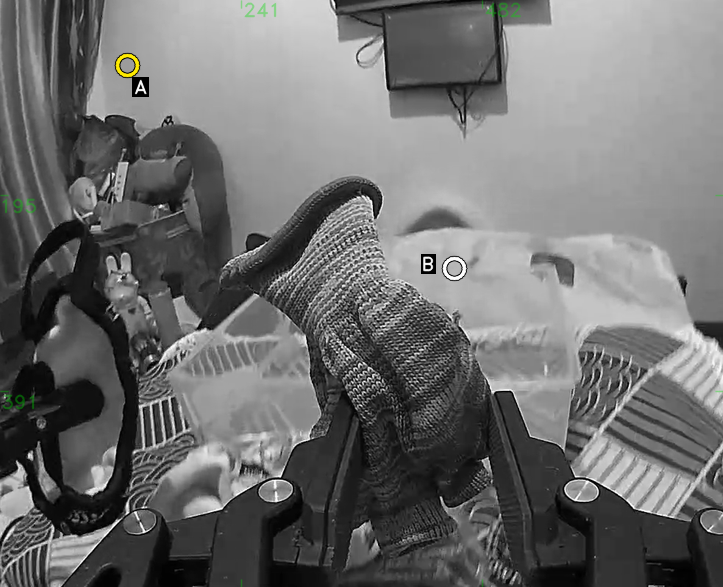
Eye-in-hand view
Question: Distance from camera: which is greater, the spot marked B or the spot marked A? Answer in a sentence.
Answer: Of the spot marked B and the spot marked A, the more remote from the camera is the spot marked A.

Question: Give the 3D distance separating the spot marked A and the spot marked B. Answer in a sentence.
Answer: Measured point to point, the spot marked A and the spot marked B are 1.969 metres apart.

